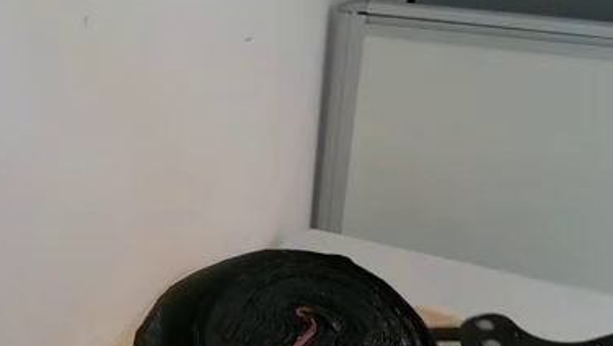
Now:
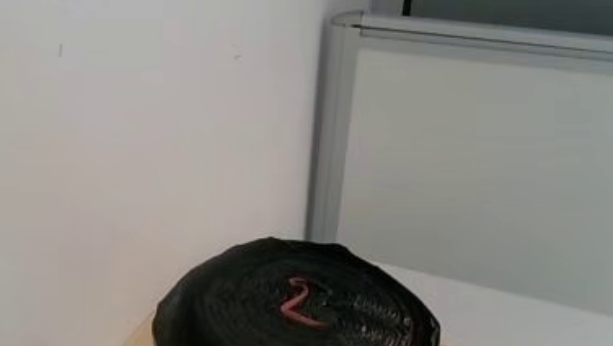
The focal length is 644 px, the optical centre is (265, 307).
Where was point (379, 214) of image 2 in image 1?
[384, 199]
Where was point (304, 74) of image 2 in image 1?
[311, 59]
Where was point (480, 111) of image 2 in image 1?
[484, 97]
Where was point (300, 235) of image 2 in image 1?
[307, 224]
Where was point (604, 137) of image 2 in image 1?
[606, 122]
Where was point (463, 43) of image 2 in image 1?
[468, 29]
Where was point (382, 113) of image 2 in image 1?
[387, 99]
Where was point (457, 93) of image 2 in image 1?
[461, 79]
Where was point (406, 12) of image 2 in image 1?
out of view
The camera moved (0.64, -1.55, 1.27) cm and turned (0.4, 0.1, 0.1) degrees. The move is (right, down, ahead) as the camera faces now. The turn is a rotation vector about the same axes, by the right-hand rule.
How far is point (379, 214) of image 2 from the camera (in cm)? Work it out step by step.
Match in image 1: (384, 199)
Lens distortion: small
With the camera's turn undone = (384, 199) rotated by (-0.4, -0.1, -0.1) degrees = (383, 203)
Parallax in y = 203 − 214 = -11 px
Pixels from centre = 203 − 307 = -104 px
Depth = (focal length × move down − pixels from centre × move ahead) ÷ parallax = (644 × (-1.55) − (-104) × 1.27) ÷ (-11) = (-998.2 − (-132.08)) ÷ (-11) = -866.12 ÷ (-11) = 78.7 cm
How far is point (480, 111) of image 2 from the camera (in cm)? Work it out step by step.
Match in image 1: (484, 97)
Lens distortion: small
With the camera's turn undone = (484, 97) rotated by (-0.4, -0.1, -0.1) degrees = (482, 102)
Parallax in y = 102 − 111 = -9 px, too small to triangulate
Depth ≈ 68.7 cm
